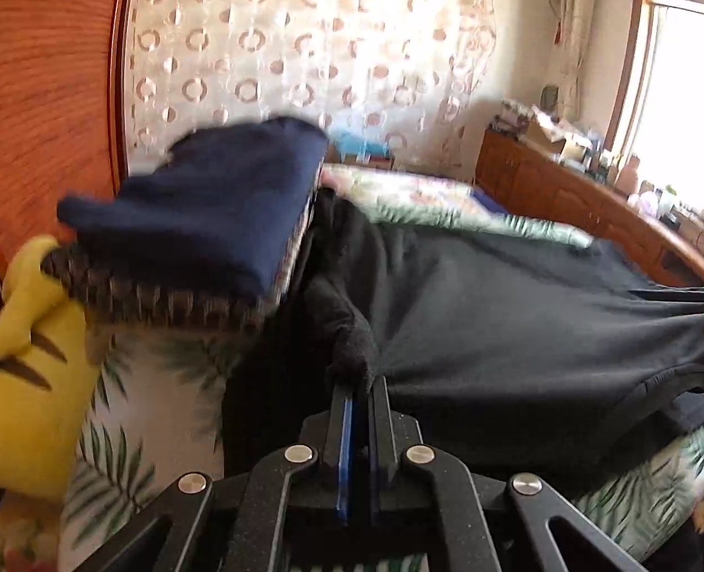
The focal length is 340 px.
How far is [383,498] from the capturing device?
2.51 inches

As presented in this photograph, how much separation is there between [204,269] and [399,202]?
1.086 m

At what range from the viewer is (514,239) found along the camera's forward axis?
0.416 meters

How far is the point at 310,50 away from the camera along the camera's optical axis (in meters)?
1.591

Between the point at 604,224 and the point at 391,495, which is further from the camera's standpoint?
the point at 604,224

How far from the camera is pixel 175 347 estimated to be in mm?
210

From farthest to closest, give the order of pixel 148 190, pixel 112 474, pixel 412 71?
1. pixel 412 71
2. pixel 148 190
3. pixel 112 474

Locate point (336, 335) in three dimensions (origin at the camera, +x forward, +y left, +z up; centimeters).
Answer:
(12.4, 0.6, -1.8)

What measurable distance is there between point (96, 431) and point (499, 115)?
2441 mm

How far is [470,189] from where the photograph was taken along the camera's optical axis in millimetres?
1531

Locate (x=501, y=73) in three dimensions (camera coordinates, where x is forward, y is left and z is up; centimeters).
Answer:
(179.6, -96.2, 141.4)

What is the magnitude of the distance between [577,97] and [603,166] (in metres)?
0.544

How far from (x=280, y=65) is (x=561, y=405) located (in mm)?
2012

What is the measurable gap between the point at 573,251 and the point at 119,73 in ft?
4.278

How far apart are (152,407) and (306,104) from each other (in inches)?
77.43

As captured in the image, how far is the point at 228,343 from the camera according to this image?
8.64 inches

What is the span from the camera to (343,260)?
249 millimetres

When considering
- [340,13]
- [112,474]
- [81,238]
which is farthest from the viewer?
[340,13]

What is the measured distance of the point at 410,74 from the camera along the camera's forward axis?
69.12 inches

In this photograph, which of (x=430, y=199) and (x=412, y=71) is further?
(x=412, y=71)

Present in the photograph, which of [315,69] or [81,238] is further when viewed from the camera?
[315,69]

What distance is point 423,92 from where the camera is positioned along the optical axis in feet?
5.989

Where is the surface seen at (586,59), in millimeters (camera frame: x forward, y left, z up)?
(1436, -1454, 1465)
